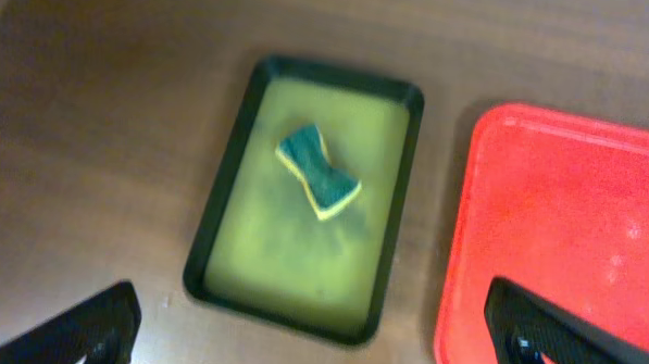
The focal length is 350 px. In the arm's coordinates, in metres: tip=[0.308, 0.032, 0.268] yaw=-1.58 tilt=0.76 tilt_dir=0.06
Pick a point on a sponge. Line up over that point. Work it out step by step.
Sponge: pixel (332, 187)
Spot straight below the gripper: (329, 287)
Error right in the picture: about 0.003 m
Error up in the picture: about 0.097 m
Picture right, in the arm's axes = (cos(yaw), sin(yaw)) = (cos(-1.58), sin(-1.58)) = (-0.009, -1.000)
Picture up, in the arm's axes = (-sin(yaw), cos(yaw)) = (1.000, -0.009)
Move = error right * picture right + error up * picture up = 0.003 * (-0.009, -1.000) + 0.097 * (1.000, -0.009) = (0.097, -0.004) m
Target = tip + move = (0.308, 0.032) + (0.097, -0.004) = (0.405, 0.028) m
Length of the move = sqrt(0.097^2 + (-0.004)^2) = 0.097 m
Already lined up (within 0.02 m)? 0.097 >= 0.02, so no
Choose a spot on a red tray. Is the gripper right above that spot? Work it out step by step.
Red tray: pixel (559, 230)
Spot straight below the gripper: (329, 287)
Error right in the picture: about 0.236 m
Error up in the picture: about 0.058 m
Picture right, in the arm's axes = (cos(yaw), sin(yaw)) = (cos(-1.58), sin(-1.58)) = (-0.009, -1.000)
Picture up, in the arm's axes = (-sin(yaw), cos(yaw)) = (1.000, -0.009)
Move = error right * picture right + error up * picture up = 0.236 * (-0.009, -1.000) + 0.058 * (1.000, -0.009) = (0.056, -0.237) m
Target = tip + move = (0.308, 0.032) + (0.056, -0.237) = (0.364, -0.205) m
Length of the move = sqrt(0.056^2 + (-0.237)^2) = 0.244 m
Lined up (within 0.02 m)? 0.244 >= 0.02, so no
